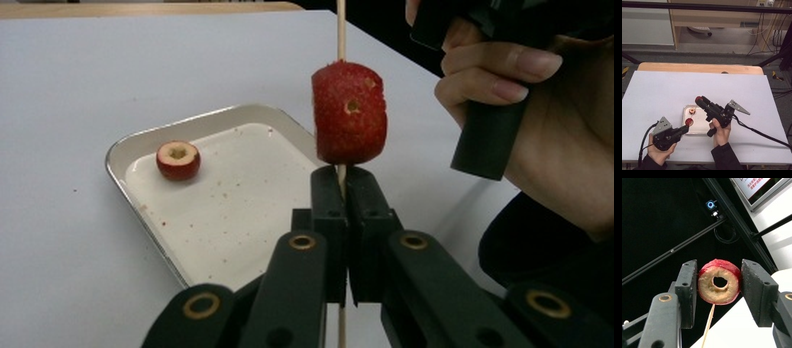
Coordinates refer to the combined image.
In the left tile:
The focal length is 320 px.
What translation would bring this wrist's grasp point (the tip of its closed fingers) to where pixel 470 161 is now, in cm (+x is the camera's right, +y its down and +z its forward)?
(7.1, -1.4, 4.2)

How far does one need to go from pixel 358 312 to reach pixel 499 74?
0.149 metres

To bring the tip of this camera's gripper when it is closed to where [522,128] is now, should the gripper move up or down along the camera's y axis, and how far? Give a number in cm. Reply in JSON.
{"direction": "up", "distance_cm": 3.2}

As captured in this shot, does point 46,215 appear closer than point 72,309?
No

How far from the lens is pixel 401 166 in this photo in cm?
30.8

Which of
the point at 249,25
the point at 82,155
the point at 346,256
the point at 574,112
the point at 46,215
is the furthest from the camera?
the point at 249,25

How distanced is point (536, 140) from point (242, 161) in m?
0.195

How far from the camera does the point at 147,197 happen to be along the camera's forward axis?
0.209 metres

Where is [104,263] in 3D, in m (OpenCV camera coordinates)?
(-0.113, 0.050, 0.174)

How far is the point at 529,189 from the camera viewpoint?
169 millimetres

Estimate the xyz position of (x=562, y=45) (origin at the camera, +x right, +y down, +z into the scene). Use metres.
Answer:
(0.130, -0.066, 0.159)

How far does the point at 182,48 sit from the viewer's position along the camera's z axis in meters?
0.368

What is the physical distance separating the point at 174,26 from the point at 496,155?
1.335 ft

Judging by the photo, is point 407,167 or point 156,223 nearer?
point 156,223

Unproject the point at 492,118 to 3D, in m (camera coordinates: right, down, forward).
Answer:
(0.088, -0.027, 0.149)

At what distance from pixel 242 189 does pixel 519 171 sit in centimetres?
17.5

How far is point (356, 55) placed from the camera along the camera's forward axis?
485 mm

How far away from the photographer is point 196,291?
60 millimetres

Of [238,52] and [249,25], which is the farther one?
[249,25]

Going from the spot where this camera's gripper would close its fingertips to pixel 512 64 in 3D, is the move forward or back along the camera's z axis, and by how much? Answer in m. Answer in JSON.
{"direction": "forward", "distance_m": 0.024}

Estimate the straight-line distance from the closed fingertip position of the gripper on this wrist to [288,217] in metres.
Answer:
0.117

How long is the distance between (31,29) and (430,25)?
38.7cm

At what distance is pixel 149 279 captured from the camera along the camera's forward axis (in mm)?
174

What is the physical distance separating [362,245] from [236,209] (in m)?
0.157

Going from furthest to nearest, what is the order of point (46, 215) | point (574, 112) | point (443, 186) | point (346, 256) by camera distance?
1. point (443, 186)
2. point (46, 215)
3. point (574, 112)
4. point (346, 256)

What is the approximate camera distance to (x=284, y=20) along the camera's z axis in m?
0.516

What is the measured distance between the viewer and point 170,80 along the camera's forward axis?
0.316 m
